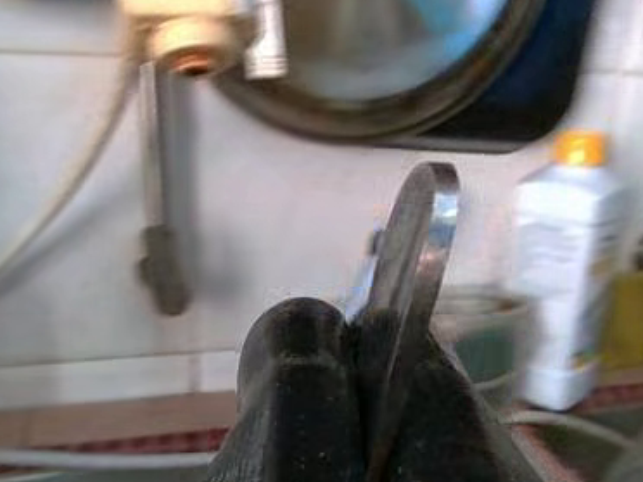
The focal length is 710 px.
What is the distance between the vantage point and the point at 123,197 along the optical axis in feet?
1.715

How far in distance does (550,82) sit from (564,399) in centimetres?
26.0

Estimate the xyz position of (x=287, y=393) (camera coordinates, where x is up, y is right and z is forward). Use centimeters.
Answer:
(-1.5, -0.3, 6.8)

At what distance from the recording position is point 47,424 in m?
0.520

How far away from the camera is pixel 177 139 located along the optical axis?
52.6 cm

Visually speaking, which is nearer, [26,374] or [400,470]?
[400,470]

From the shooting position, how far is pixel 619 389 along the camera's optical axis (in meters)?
0.638

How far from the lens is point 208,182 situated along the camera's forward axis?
0.541 m

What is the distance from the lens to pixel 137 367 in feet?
1.841

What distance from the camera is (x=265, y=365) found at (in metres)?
0.076

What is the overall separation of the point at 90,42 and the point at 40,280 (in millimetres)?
180

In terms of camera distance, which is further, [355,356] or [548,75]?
[548,75]

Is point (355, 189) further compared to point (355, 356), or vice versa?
point (355, 189)

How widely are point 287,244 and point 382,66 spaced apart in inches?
6.54

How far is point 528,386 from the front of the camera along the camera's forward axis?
58.7cm

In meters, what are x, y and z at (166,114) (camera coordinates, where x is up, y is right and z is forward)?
(0.090, -0.111, 0.498)

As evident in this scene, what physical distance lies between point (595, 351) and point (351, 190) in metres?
0.254
